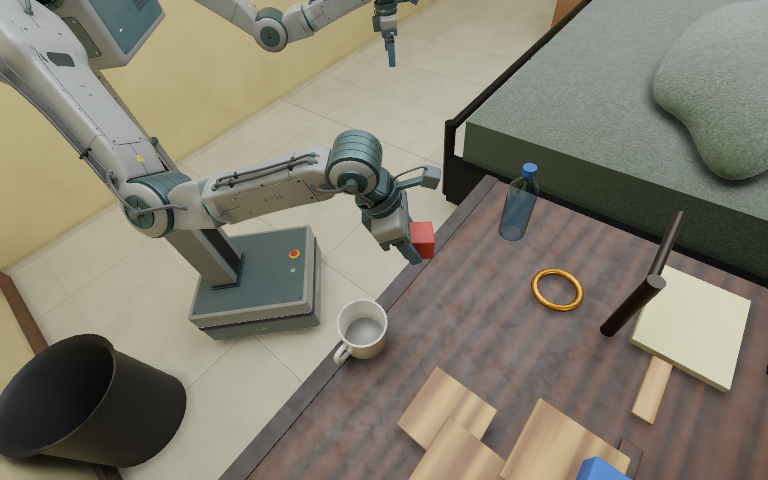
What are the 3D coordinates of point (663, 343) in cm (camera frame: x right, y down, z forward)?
(55.0, 20.4, 67.3)

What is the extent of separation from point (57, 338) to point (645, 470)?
2405mm

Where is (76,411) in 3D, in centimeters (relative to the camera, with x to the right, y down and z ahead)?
(-121.0, 67.5, 134.7)

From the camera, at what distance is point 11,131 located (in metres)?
1.827

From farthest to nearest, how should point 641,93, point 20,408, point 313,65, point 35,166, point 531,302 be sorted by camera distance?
point 313,65
point 35,166
point 641,93
point 20,408
point 531,302

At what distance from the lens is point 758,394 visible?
2.033 ft

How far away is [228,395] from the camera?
4.845 ft

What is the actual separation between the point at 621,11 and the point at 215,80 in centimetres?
270.9

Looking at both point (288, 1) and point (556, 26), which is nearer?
point (556, 26)

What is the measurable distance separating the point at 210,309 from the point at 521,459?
1.336 metres

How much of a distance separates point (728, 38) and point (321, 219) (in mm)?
2078

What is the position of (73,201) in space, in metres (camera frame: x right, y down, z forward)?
(-1.976, -0.245, 2.178)

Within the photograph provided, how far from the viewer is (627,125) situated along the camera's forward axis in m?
1.405

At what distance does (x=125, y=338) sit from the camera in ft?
5.580

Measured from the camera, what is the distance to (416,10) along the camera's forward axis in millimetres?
3849

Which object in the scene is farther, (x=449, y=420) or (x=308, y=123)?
(x=308, y=123)

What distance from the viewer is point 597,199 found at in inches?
54.39

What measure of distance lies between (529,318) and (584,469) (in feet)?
1.083

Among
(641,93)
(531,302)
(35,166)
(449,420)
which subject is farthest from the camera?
(35,166)

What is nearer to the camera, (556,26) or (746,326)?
(746,326)

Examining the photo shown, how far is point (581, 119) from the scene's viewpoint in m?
1.460

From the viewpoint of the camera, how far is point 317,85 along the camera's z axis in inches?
121.14

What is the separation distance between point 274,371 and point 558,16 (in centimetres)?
345.0
